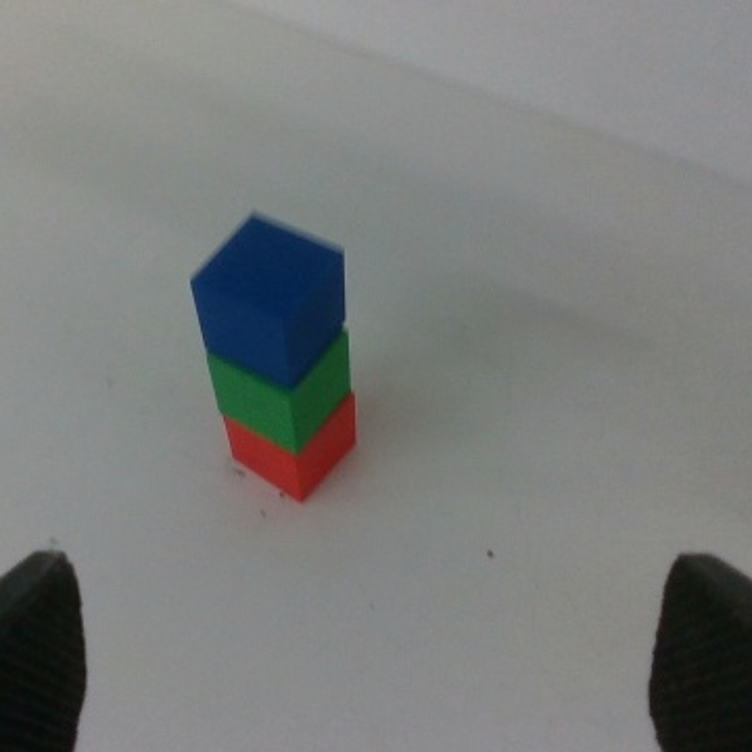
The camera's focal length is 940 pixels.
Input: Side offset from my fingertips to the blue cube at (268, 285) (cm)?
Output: 2.8cm left
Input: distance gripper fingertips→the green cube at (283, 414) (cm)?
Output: approx. 34.0cm
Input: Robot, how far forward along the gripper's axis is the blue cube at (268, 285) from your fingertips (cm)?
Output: approx. 29.7cm
